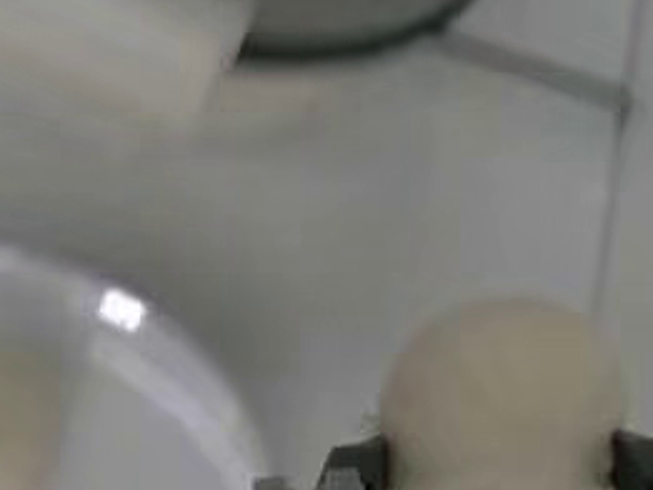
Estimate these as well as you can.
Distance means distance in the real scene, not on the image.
measured distance the spot at pixel column 524, row 181 to the spot at pixel column 206, row 283: 219 mm
measured distance the spot at pixel column 336, row 371 to the spot at pixel column 223, row 268: 85 mm
measured distance the spot at pixel column 193, row 153 to the spot at pixel column 584, row 151: 268 mm
camera depth of the spot at pixel column 584, row 151: 558 mm
range to the spot at pixel column 223, row 268: 454 mm
measured depth of the spot at pixel column 206, row 283: 450 mm
